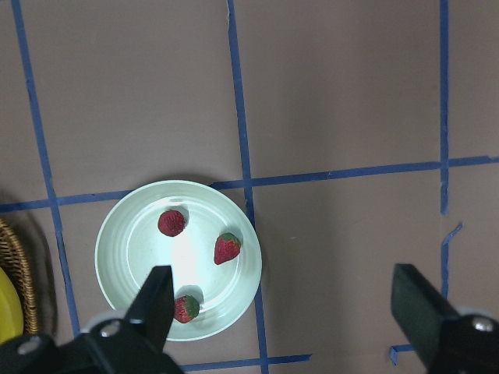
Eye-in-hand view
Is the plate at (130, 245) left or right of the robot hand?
Left!
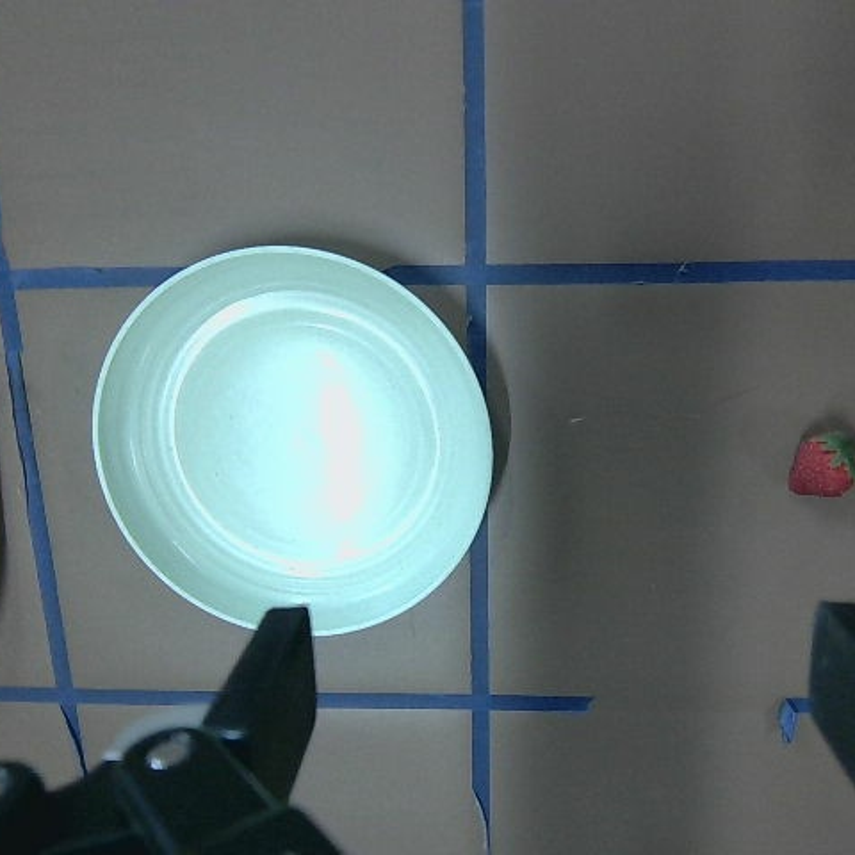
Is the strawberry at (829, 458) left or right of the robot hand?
Right!
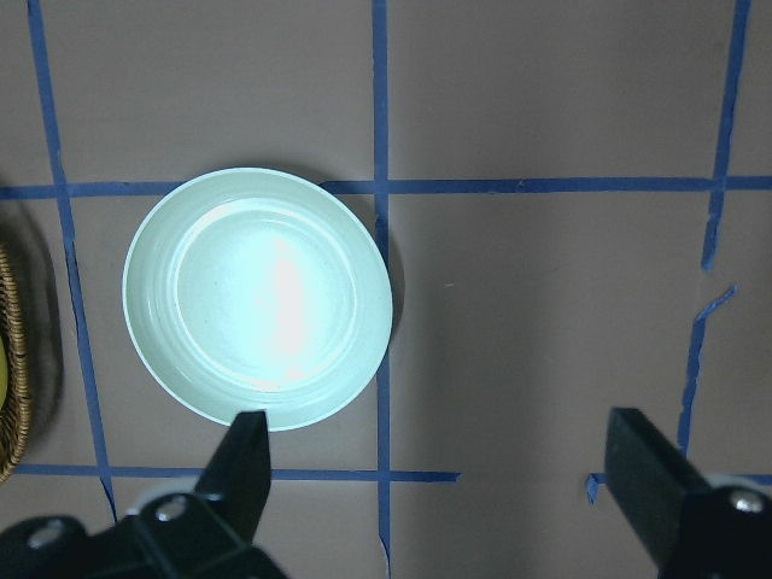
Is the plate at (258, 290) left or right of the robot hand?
Left!
